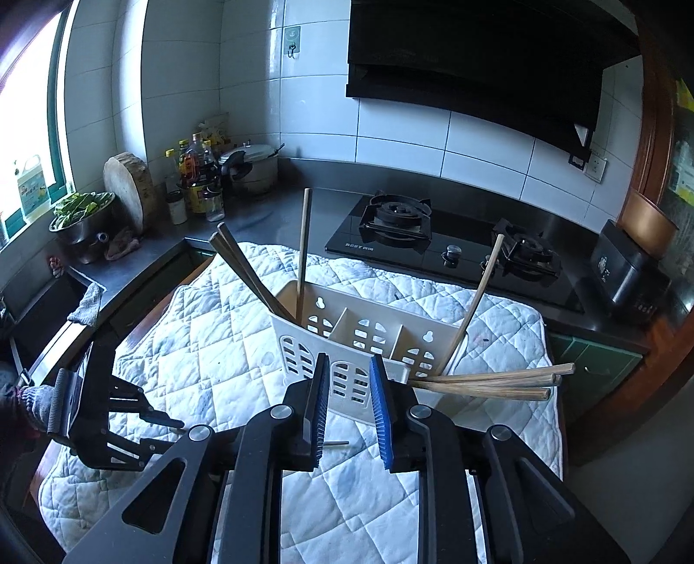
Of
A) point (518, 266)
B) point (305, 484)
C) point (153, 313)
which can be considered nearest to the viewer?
point (305, 484)

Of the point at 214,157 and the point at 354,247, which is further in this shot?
the point at 214,157

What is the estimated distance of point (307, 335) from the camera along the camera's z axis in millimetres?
242

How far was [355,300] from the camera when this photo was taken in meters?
0.282

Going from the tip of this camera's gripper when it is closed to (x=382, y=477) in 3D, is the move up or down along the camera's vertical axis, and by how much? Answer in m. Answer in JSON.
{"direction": "down", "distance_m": 0.176}

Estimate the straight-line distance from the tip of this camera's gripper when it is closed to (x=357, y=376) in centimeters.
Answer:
13.1

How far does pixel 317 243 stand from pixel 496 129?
2.492ft

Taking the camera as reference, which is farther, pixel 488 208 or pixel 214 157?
pixel 488 208

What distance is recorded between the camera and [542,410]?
30.9 cm

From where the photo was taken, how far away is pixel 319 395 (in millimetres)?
93

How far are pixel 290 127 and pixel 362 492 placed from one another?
1.164 meters

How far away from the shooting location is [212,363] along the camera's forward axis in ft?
1.195

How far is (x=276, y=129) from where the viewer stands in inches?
36.99

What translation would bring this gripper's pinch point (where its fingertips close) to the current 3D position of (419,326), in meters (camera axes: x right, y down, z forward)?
(0.075, -0.004, 0.140)

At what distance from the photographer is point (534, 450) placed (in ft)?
0.859

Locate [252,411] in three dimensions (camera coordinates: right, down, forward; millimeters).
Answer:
(-122, 152, 313)

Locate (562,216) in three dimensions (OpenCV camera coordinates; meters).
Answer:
(0.880, -0.321, 0.785)

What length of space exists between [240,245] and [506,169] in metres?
0.938

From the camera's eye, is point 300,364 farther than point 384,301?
No

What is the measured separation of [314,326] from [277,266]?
271mm

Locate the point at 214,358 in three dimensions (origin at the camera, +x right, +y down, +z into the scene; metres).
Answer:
(-0.203, 0.097, 0.372)

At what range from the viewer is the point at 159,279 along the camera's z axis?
2.101ft

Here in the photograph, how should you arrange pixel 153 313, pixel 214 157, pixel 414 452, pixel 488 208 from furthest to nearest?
pixel 488 208 → pixel 214 157 → pixel 153 313 → pixel 414 452

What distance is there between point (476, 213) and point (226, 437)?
105.4 centimetres

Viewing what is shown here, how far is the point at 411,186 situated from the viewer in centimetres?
93.0

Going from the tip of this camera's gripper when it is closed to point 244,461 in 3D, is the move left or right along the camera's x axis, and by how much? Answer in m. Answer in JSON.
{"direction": "left", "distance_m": 0.027}

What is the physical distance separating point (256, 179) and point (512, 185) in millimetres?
964
